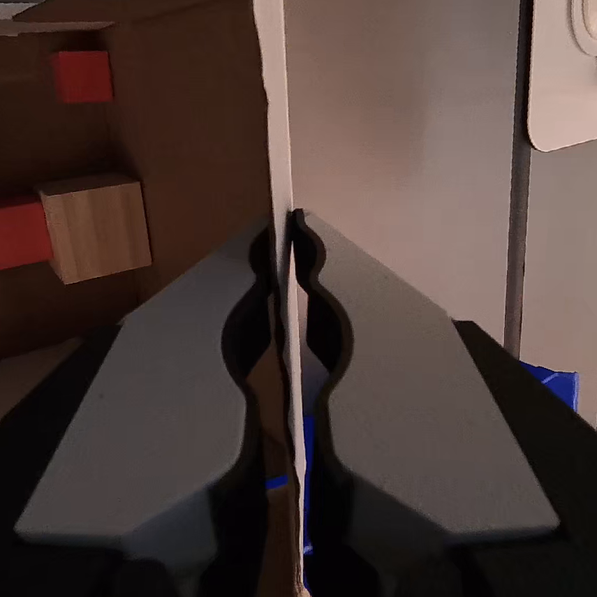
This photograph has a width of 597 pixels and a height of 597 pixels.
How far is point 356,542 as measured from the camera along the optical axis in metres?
0.07

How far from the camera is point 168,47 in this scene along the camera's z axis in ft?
0.62

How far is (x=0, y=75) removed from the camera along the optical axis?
235mm

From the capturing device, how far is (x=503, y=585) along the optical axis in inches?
2.41

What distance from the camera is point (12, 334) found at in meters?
0.27

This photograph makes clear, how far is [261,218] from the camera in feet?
0.41

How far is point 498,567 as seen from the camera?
6.3 centimetres

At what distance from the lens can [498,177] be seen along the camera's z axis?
442mm

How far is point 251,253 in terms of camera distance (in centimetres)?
11.6
